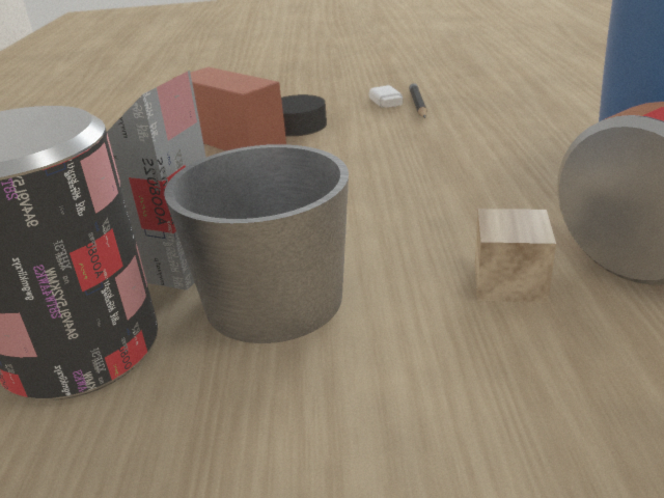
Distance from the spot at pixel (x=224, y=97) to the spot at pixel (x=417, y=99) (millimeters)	183 millimetres
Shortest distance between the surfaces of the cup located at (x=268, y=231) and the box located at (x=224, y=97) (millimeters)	151 millimetres
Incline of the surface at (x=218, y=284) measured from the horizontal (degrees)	84 deg
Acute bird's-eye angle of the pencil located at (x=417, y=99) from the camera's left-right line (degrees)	90 deg
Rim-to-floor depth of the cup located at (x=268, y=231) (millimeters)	67 millimetres
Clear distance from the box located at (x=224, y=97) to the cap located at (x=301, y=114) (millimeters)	12 millimetres
